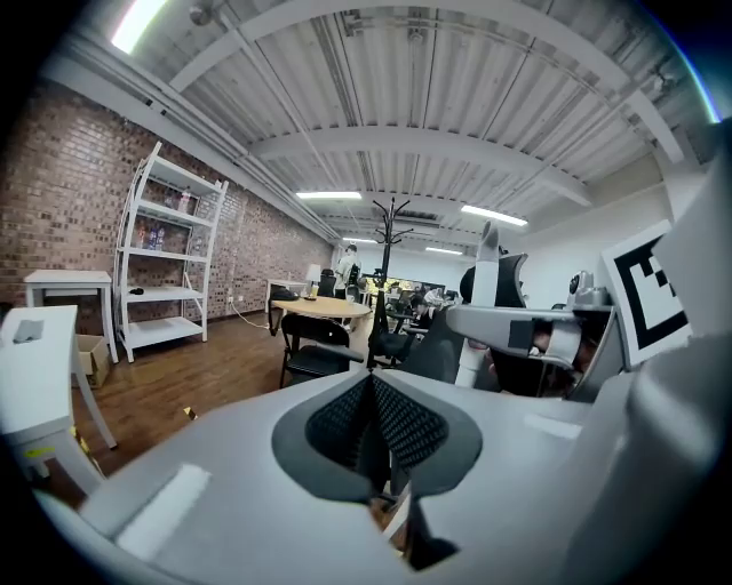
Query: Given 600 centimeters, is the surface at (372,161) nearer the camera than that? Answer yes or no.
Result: Yes.
